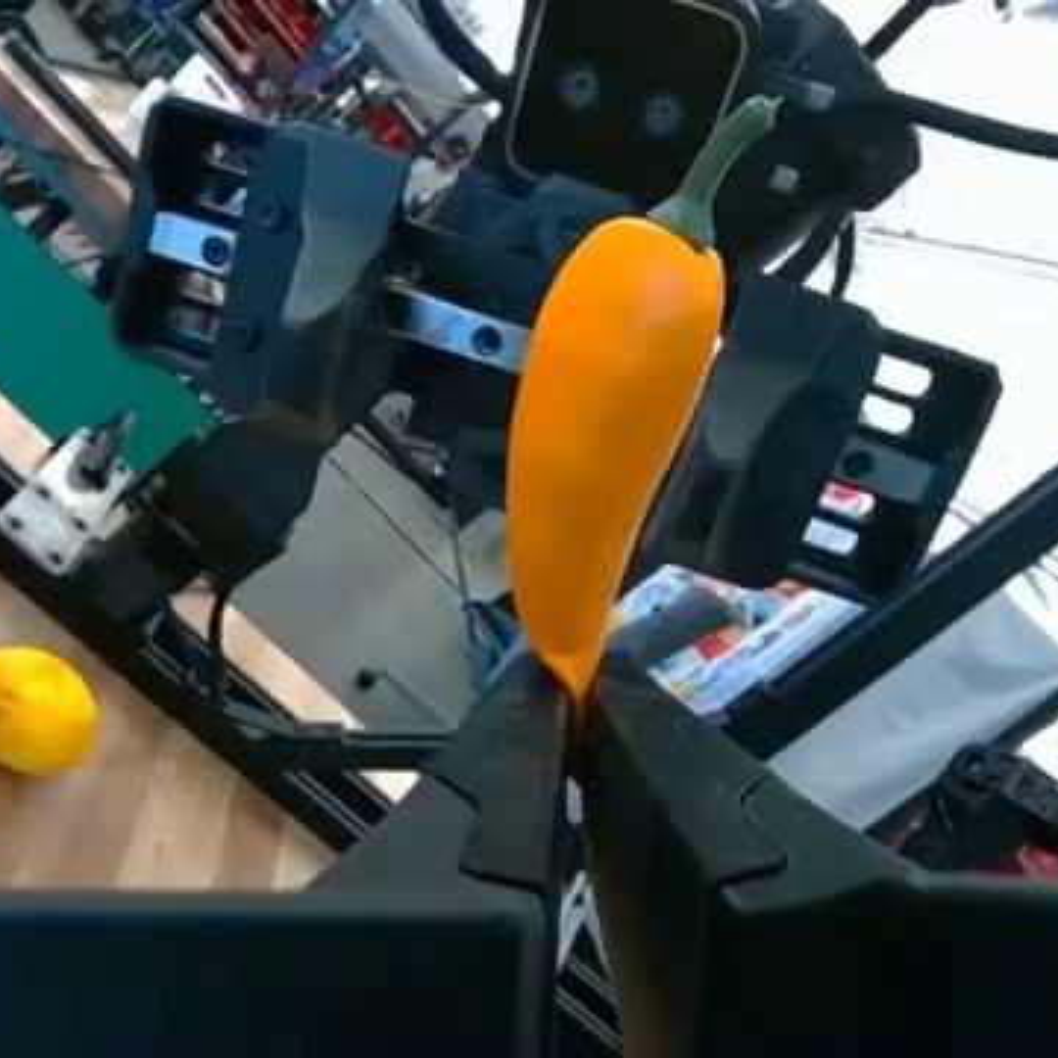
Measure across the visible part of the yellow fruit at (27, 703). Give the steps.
Real span ≈ 5.9 cm
Edge pixels: (27, 648), (27, 774)
Span in the image = 774 − 648 = 126 px
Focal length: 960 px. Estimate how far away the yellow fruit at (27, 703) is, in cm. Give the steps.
Depth = focal length × real span / span in the image = 960 × 5.9 / 126 = 45.0 cm
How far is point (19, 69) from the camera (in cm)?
140.2
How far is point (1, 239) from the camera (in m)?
1.344
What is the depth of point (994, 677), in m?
2.582
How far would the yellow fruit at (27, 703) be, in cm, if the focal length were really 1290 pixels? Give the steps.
Depth = focal length × real span / span in the image = 1290 × 5.9 / 126 = 60.4 cm
